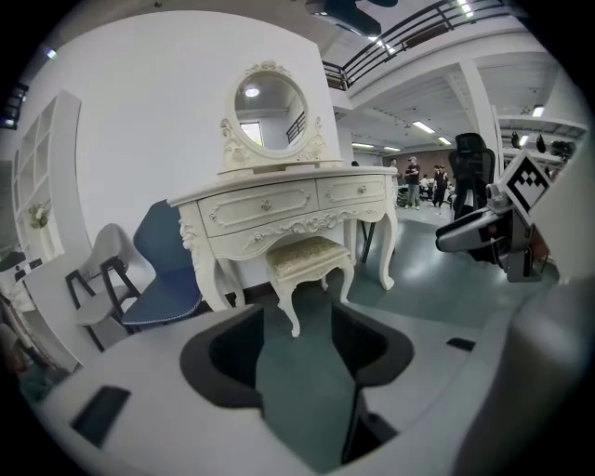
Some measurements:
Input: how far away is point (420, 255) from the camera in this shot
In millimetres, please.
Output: Point (420, 255) sits about 1095 millimetres away.
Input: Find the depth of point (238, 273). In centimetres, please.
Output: Around 85.2 centimetres.
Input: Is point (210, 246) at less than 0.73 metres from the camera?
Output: Yes.
